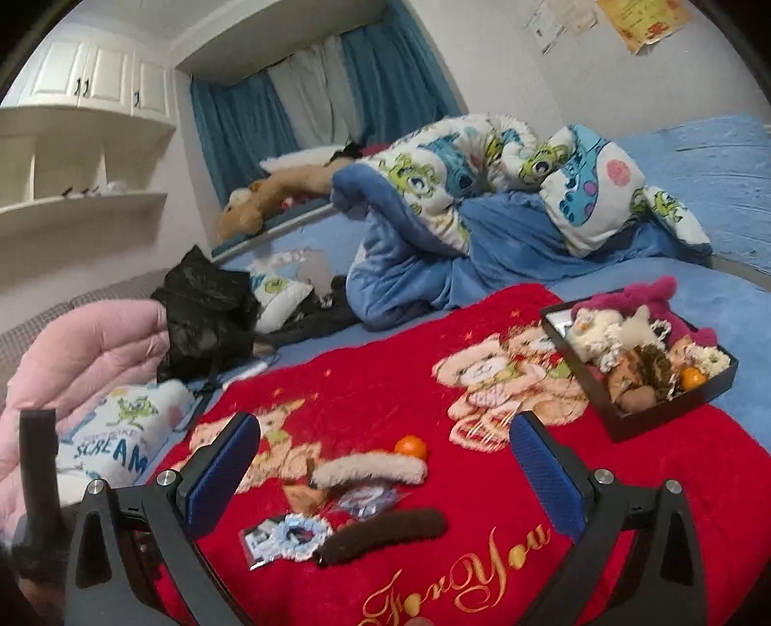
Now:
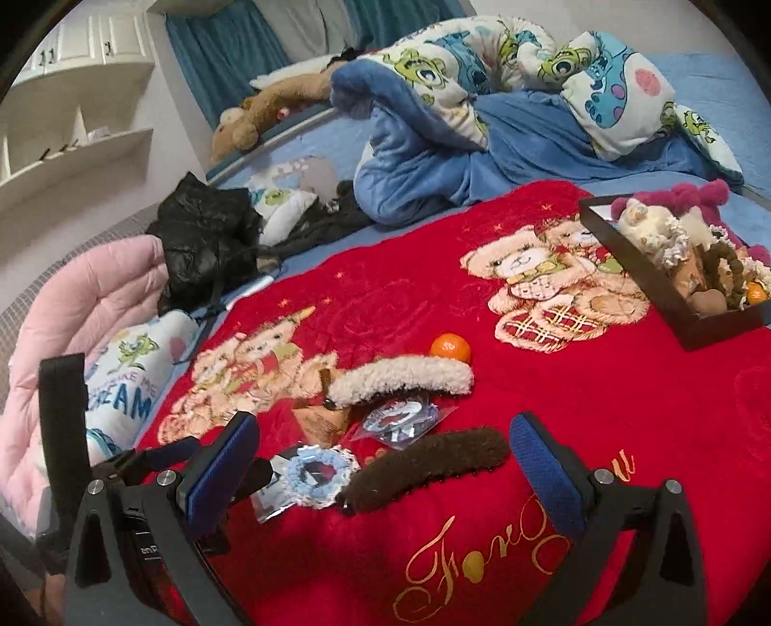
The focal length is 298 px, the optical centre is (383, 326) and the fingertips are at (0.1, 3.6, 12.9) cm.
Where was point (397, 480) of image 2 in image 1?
[360, 543]
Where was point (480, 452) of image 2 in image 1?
[426, 525]
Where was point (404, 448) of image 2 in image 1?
[367, 519]
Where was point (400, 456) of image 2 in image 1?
[364, 525]
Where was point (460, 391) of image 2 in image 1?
[414, 481]
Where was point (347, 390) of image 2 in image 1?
[326, 475]
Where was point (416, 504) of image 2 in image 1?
[373, 561]
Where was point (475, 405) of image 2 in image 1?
[426, 492]
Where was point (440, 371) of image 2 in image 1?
[400, 465]
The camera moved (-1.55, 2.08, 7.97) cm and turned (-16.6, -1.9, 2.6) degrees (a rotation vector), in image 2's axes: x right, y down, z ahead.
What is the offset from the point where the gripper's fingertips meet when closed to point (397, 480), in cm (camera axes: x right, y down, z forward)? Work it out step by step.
Same point in image 1: (360, 543)
Lens distortion: too large to triangulate
Depth by eye: about 18.6 cm
Right of the camera: about 0.9 cm
Down from the camera: about 10.7 cm
Offset = (right, down, depth) - fingertips = (0.9, 10.7, 18.6) - (0.1, 3.6, 12.9) = (0.8, 7.1, 5.7) cm
Between the fingers? no
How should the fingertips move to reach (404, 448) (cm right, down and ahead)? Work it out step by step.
Same point in image 1: (367, 519)
Lens distortion: too large to triangulate
Depth by eye: about 20.0 cm
Right of the camera: about 1.5 cm
Down from the camera: about 8.7 cm
Offset = (right, down, depth) - fingertips = (1.5, 8.7, 20.0) - (0.1, 3.6, 12.9) = (1.4, 5.1, 7.1) cm
Between the fingers? no
